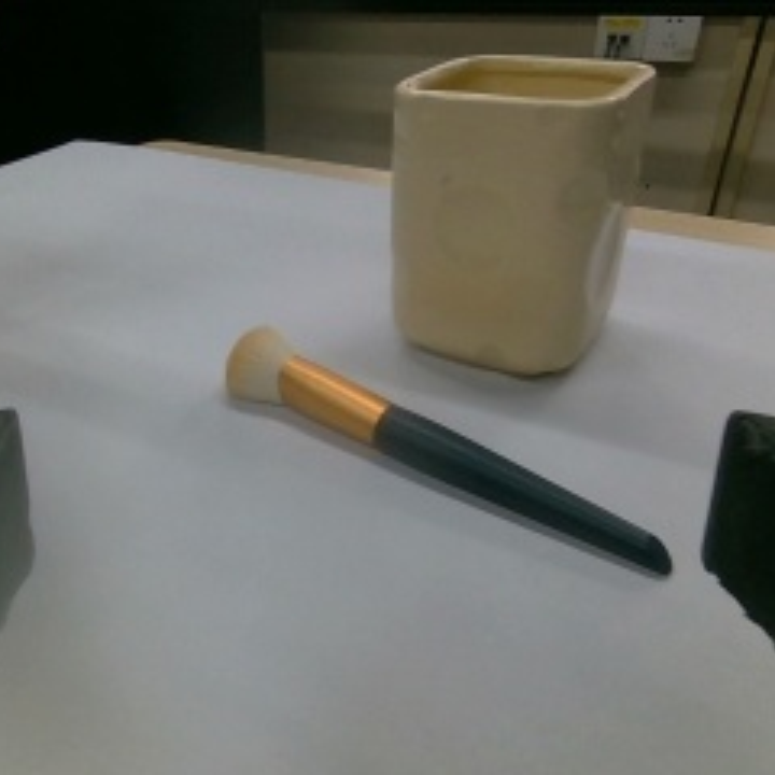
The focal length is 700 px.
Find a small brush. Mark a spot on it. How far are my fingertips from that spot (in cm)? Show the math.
Where the fingertips would meet: at (357, 427), depth ≈ 11.2 cm
Small brush: at (276, 379), depth ≈ 26.9 cm
Ahead = object depth - fingertip depth = 26.9 - 11.2 = 15.7 cm
Right of the fingertips ≈ -1.9 cm
Down from the fingertips ≈ -0.9 cm
Distance = √(ahead² + right² + down²) = √(15.7² + (-1.9)² + (-0.9)²) = 15.8 cm
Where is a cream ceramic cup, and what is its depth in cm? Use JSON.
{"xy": [518, 127], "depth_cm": 23.1}
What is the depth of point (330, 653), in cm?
18.4
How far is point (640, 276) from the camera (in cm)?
35.8
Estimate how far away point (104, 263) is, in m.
0.416
